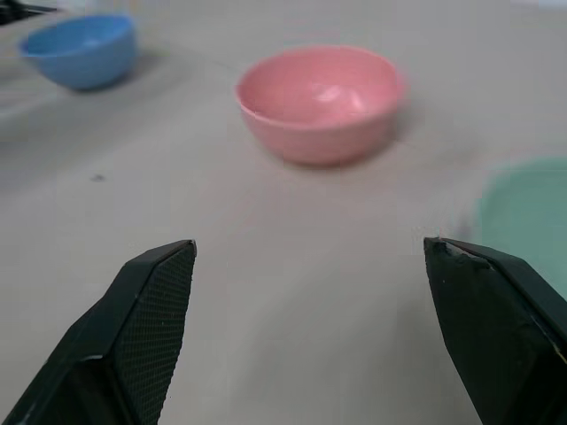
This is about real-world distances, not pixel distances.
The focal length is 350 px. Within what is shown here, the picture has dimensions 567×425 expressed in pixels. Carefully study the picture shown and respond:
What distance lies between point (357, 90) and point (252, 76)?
0.10 m

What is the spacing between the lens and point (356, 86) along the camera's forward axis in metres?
0.32

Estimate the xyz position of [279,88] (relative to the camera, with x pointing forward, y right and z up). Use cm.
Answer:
(31.5, 0.2, 11.3)

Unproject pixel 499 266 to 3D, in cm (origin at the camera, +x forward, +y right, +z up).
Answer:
(7.0, 4.5, -1.1)

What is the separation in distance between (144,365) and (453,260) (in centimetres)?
7.2

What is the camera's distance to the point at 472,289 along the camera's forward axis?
7.4 centimetres

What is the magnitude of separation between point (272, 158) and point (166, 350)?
0.25 meters

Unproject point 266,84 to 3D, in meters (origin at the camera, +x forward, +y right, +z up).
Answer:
(0.308, -0.010, 0.113)

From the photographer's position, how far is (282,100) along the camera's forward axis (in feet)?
1.03

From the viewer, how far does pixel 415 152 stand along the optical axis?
301 millimetres

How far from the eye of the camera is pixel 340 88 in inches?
12.64

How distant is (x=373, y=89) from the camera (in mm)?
303

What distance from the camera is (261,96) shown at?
0.30 m

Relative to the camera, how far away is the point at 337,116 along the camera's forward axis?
315 mm

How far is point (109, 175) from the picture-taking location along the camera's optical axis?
31.5 centimetres

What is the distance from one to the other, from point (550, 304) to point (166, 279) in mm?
76

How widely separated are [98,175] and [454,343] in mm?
319
